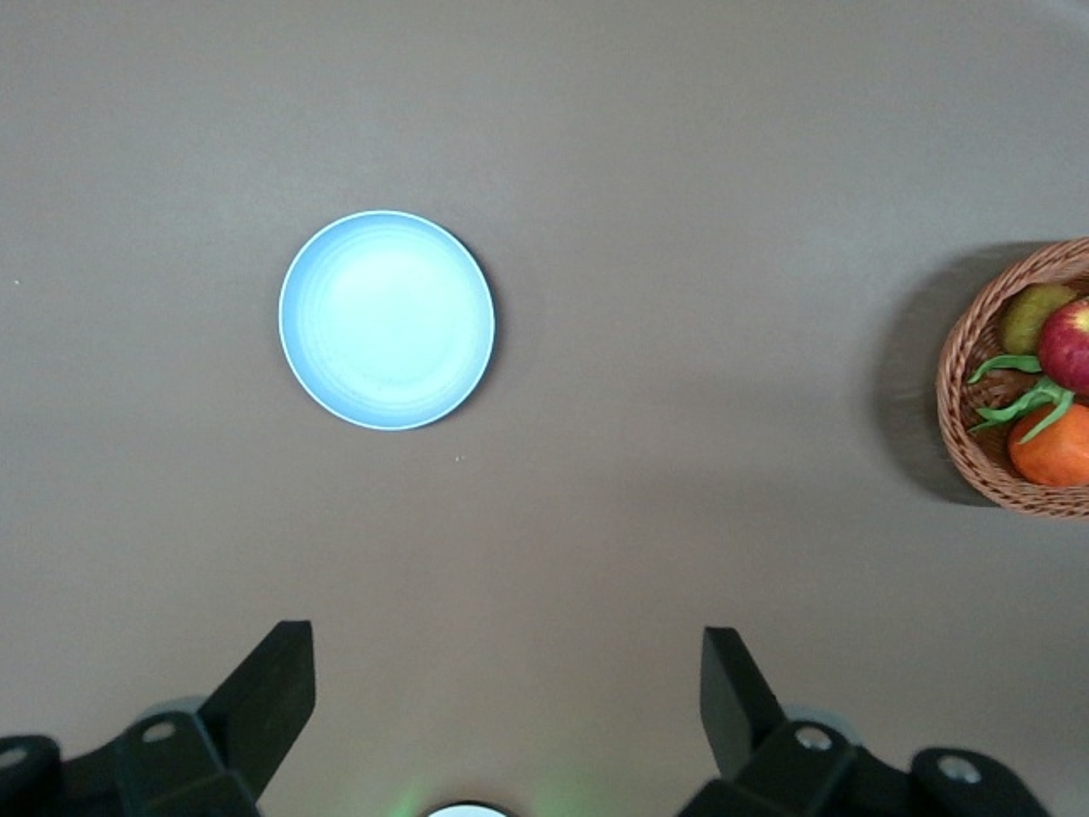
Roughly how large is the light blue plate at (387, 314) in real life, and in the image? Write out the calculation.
Real size ≈ 19.7 cm
Opposite edges: (308, 242), (464, 397)
Size in the image = √((464 − 308)² + (397 − 242)²) = 220 px
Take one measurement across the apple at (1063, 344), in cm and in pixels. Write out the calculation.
Real size ≈ 6.2 cm
Opposite edges: (1063, 307), (1063, 387)
Size in the image = 387 − 307 = 80 px
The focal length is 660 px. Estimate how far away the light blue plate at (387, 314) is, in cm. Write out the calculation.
Depth = focal length × real size ÷ size in the image = 660 × 19.7 ÷ 220 = 59.1 cm
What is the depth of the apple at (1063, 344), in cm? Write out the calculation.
Depth = focal length × real size ÷ size in the image = 660 × 6.2 ÷ 80 = 51.1 cm
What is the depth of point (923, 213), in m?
0.588
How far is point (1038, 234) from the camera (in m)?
0.588
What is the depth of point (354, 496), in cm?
65.0
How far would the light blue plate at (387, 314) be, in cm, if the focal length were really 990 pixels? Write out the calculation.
Depth = focal length × real size ÷ size in the image = 990 × 19.7 ÷ 220 = 88.7 cm
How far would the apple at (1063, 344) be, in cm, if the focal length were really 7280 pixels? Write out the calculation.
Depth = focal length × real size ÷ size in the image = 7280 × 6.2 ÷ 80 = 564.2 cm
